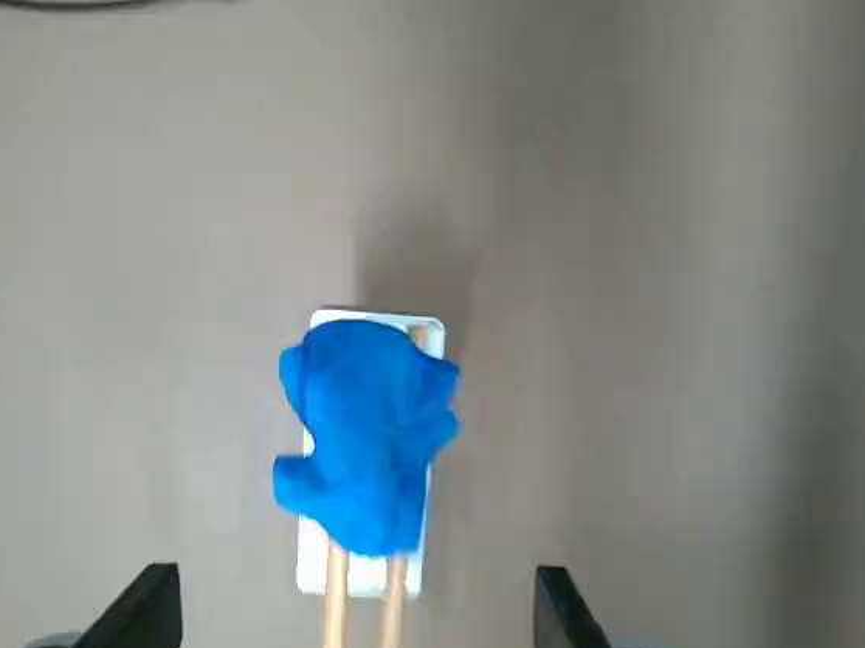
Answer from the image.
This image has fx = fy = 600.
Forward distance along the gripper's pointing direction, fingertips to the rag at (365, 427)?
0.17 m
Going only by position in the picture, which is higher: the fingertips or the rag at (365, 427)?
the rag at (365, 427)
